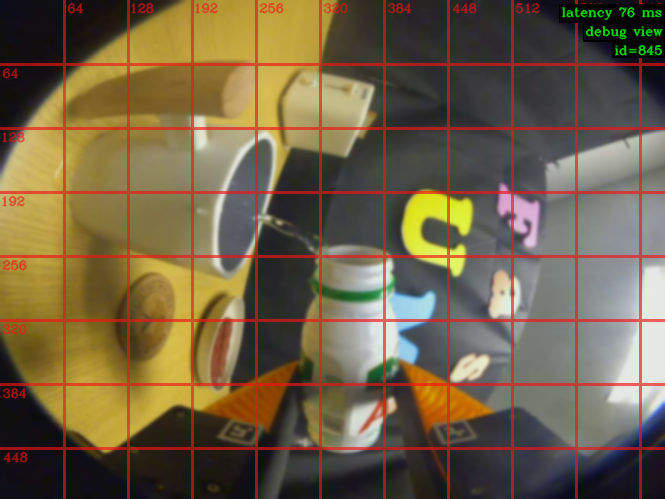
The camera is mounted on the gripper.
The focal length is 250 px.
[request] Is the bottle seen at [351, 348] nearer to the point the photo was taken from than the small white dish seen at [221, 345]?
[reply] yes
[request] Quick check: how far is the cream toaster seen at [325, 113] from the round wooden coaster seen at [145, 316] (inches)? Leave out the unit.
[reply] 19.2
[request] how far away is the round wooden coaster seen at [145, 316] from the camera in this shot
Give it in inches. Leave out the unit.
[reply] 7.2
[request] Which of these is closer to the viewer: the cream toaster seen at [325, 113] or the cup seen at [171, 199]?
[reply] cup
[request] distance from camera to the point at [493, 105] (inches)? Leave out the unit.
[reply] 33.3
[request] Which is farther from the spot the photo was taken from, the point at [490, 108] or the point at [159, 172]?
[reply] point at [490, 108]
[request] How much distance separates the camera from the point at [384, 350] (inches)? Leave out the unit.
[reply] 4.1
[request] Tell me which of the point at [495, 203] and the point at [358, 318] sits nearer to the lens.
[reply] point at [358, 318]
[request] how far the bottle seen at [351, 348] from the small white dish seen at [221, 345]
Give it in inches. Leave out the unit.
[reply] 15.5
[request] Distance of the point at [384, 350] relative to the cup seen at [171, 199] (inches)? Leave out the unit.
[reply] 4.7
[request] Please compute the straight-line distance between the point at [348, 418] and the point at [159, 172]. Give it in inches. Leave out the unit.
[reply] 6.5
